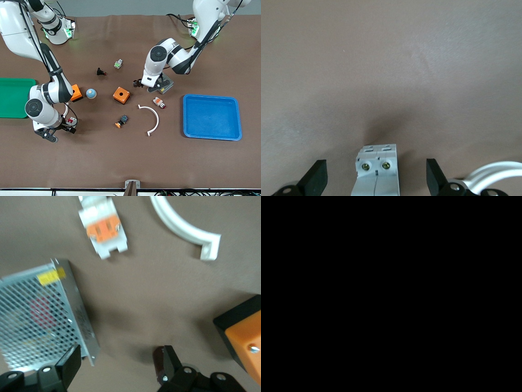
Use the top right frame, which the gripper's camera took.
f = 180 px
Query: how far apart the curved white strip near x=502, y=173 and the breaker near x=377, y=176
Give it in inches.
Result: About 5.1 in
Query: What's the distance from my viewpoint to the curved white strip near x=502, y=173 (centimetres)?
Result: About 18.2 cm
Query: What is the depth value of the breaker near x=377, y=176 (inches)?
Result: About 6.1 in
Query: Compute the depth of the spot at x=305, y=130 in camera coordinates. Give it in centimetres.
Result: About 19.8 cm
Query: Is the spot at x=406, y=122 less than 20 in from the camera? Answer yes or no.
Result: Yes
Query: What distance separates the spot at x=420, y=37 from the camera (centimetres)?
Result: About 18.7 cm
